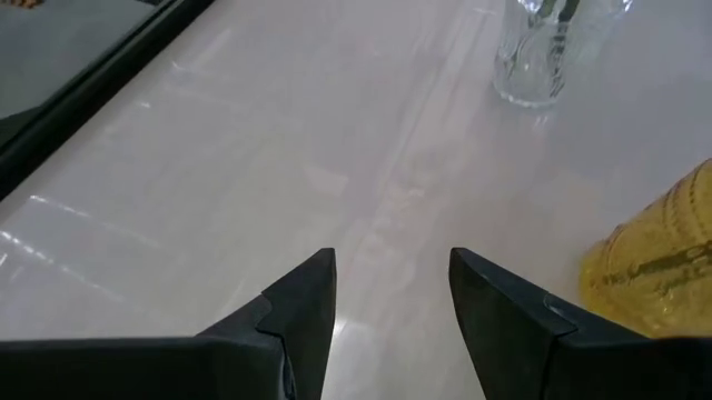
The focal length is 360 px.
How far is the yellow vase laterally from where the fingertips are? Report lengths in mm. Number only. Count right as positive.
+117

